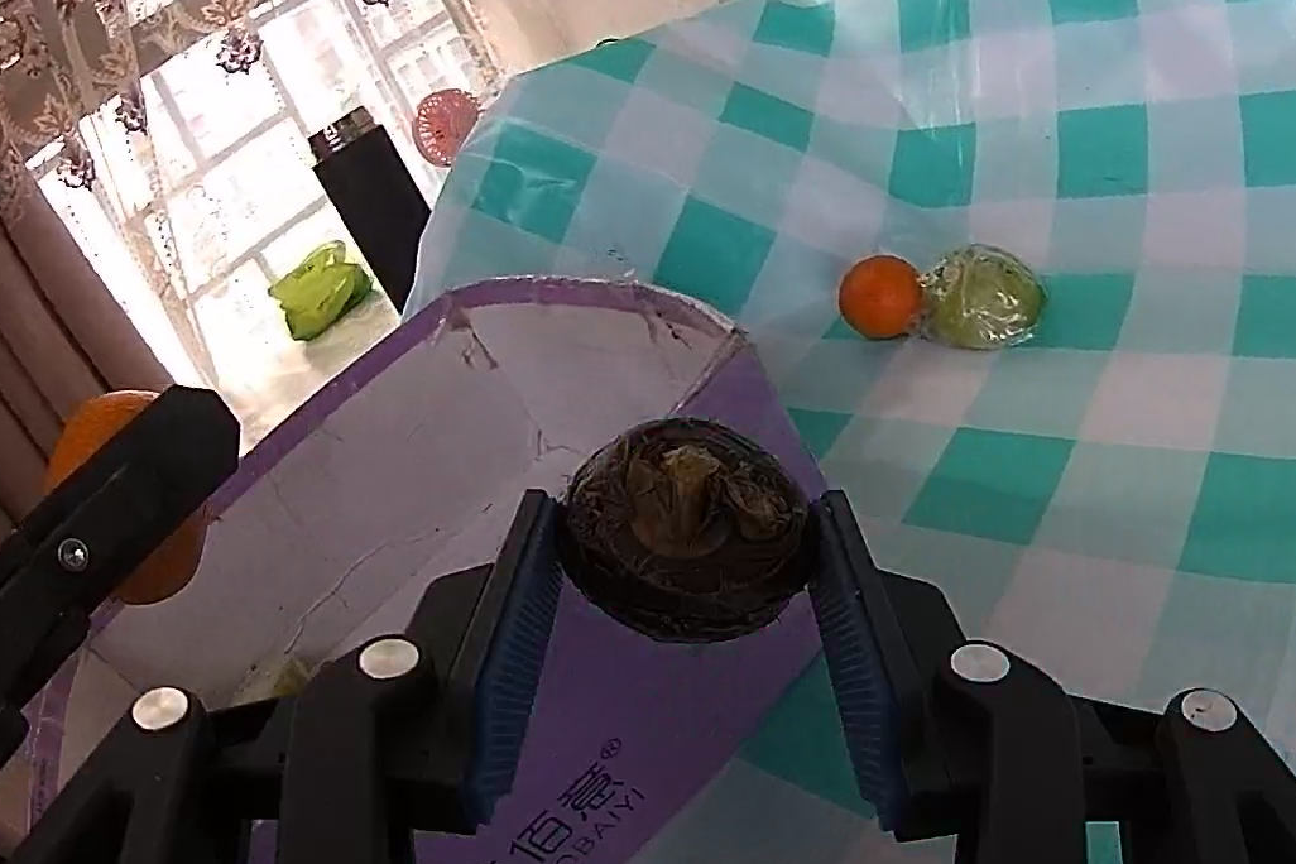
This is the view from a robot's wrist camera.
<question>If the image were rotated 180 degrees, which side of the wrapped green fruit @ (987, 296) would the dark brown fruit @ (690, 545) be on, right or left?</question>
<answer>right</answer>
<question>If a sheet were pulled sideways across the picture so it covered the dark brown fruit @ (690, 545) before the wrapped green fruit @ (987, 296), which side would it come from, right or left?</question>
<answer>left</answer>
